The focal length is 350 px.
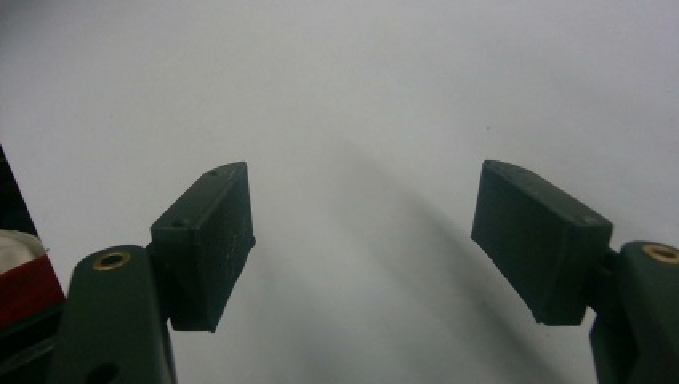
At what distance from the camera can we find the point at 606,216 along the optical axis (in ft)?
0.384

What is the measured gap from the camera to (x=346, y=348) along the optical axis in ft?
0.407

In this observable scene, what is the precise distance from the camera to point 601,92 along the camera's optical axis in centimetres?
13.4

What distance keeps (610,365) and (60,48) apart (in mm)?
345

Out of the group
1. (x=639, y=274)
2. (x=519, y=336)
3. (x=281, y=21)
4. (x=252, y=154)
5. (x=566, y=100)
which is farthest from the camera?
(x=281, y=21)

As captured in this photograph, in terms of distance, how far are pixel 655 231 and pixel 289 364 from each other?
0.132 metres

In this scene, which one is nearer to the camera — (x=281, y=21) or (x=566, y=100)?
(x=566, y=100)

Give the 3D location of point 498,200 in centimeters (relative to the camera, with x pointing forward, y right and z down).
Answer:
(9.1, 4.2, 0.2)

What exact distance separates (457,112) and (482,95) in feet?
0.044

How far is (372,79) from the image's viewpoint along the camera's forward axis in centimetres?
16.6

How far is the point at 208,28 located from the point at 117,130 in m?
0.083

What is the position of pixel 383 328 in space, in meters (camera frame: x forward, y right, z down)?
(0.123, 0.016, 0.049)

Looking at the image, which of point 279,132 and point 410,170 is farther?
point 279,132

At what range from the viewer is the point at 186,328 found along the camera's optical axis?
7.7 centimetres

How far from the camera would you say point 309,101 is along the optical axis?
0.171m

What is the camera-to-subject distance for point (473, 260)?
4.86 inches

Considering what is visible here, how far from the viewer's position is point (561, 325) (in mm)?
77

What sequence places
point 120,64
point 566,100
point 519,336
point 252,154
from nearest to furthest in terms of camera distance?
point 519,336 < point 566,100 < point 252,154 < point 120,64

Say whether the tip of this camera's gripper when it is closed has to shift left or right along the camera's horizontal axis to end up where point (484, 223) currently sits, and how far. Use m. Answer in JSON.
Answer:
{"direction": "right", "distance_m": 0.032}

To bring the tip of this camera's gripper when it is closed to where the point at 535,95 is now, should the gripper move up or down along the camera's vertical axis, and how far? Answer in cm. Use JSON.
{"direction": "up", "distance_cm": 4.6}

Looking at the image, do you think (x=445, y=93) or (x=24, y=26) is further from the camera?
(x=24, y=26)

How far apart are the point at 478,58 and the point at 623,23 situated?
0.057 metres

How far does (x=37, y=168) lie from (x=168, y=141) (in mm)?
95

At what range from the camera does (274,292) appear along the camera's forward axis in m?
0.140

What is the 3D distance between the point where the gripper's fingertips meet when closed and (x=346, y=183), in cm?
3.8

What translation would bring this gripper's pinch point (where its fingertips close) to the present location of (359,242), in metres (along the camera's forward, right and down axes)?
(0.026, -0.001, 0.014)

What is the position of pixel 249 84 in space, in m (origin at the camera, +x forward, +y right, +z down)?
(0.187, -0.048, -0.058)
